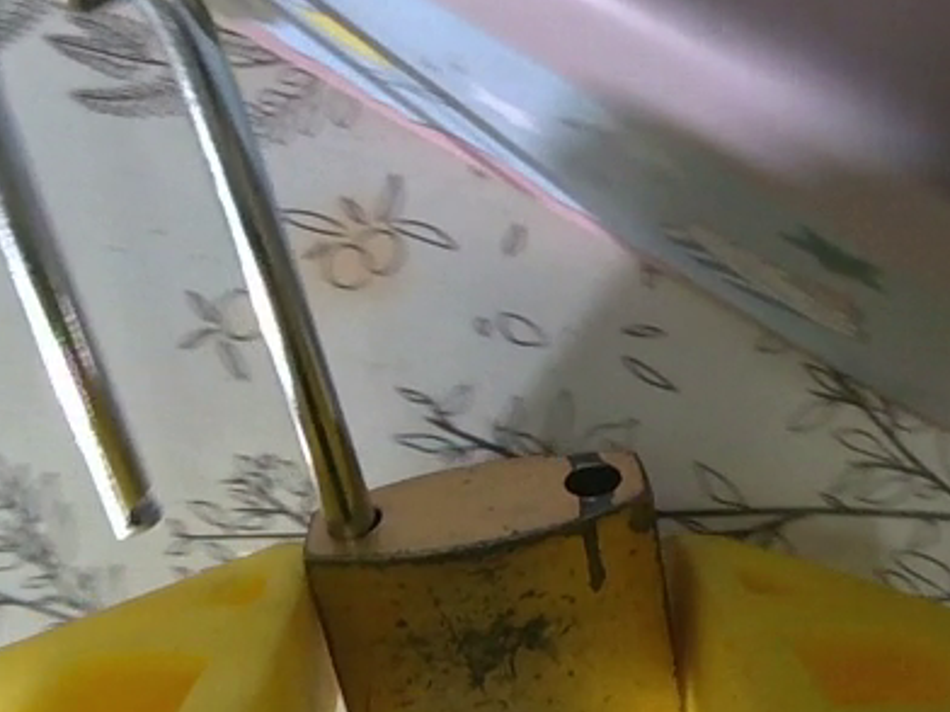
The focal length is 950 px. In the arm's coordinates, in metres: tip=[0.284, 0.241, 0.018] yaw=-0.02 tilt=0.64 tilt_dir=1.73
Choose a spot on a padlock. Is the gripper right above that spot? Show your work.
Padlock: pixel (488, 594)
Spot straight below the gripper: (503, 589)
Gap right in the image ≈ 0.000 m
Gap up in the image ≈ 0.002 m
Image right, in the arm's axes = (cos(yaw), sin(yaw)) = (cos(-0.02), sin(-0.02)) = (1.000, -0.020)
Image up, in the arm's axes = (-sin(yaw), cos(yaw)) = (0.020, 1.000)
Move = gap right × image right + gap up × image up = 0.000 × (1.000, -0.020) + 0.002 × (0.020, 1.000) = (0.000, 0.002) m
New position = tip + move = (0.284, 0.241) + (0.000, 0.002) = (0.284, 0.243) m
Length of the move = √(0.000² + 0.002²) = 0.002 m
Lined up (within 0.02 m)? 0.002 < 0.02, so yes
